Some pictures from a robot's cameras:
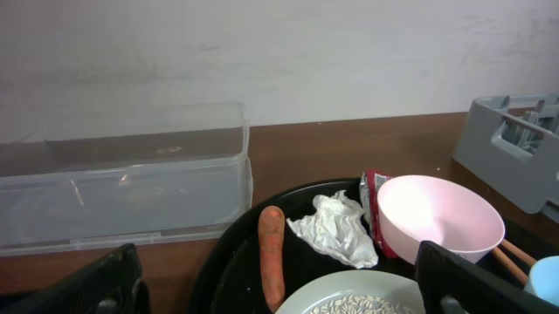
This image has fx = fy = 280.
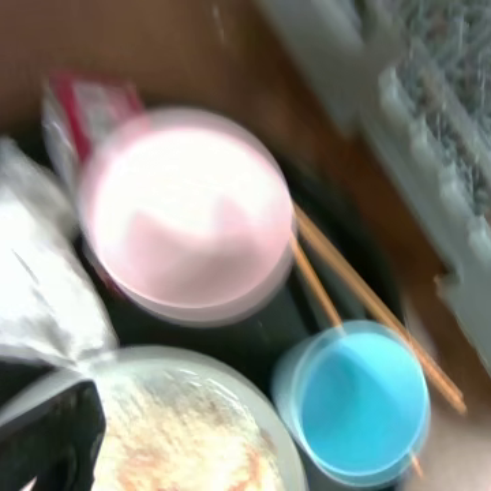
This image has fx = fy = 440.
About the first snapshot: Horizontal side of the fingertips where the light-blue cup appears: right
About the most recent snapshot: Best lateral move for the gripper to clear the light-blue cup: left.
